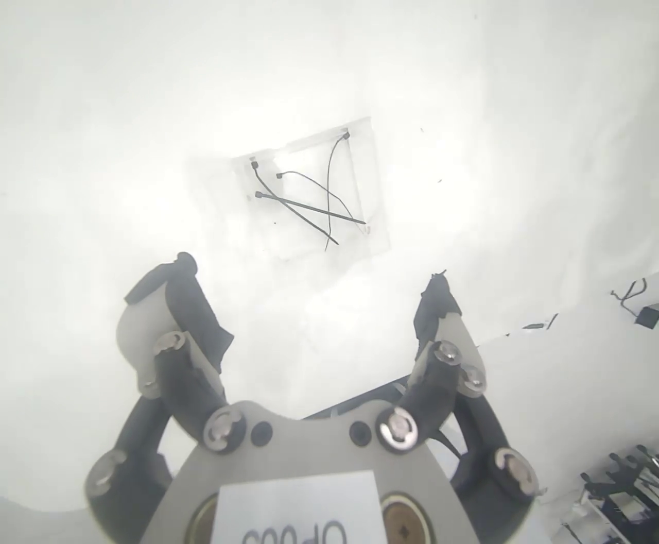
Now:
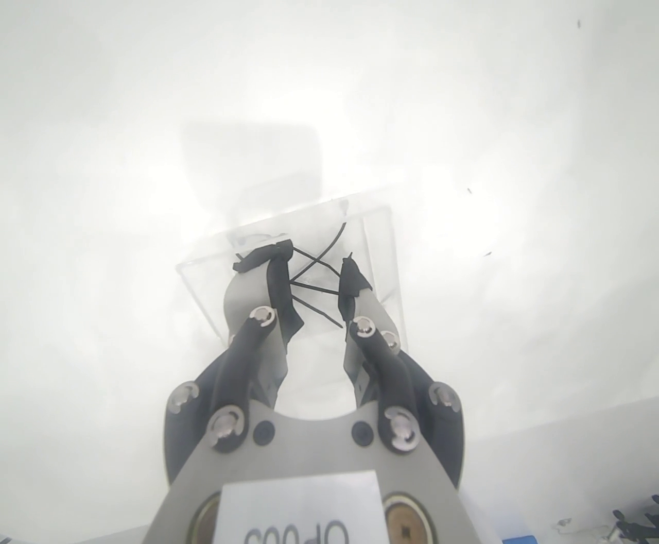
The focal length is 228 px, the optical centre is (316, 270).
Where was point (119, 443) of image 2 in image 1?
hidden
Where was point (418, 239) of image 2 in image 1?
[391, 164]
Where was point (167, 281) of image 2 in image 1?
[192, 202]
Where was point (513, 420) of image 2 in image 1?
[476, 334]
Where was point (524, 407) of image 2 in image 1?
[483, 321]
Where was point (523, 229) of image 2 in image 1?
[465, 157]
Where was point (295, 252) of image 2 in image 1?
[296, 175]
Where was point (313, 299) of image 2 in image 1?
[313, 217]
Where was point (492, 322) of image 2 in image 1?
[451, 239]
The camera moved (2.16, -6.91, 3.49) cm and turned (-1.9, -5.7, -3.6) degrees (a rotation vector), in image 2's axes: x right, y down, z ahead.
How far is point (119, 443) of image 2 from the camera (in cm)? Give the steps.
Same point in image 1: hidden, so can't triangulate
Estimated depth ≈ 20.6 cm
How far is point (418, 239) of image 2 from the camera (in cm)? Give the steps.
Same point in image 1: (391, 164)
Lens distortion: small
Without the rotation = (391, 164) rotated by (1.9, 5.7, 3.6) degrees = (426, 156)
Disparity in y = 156 − 239 = -83 px
Pixels from centre = 156 − 270 = -114 px
Depth = (focal length × move down − pixels from centre × move ahead) / disparity = (228 × (-6.91) − (-114) × 3.49) / (-83) = (-1575.48 − (-397.86)) / (-83) = -1177.62 / (-83) = 14.2 cm
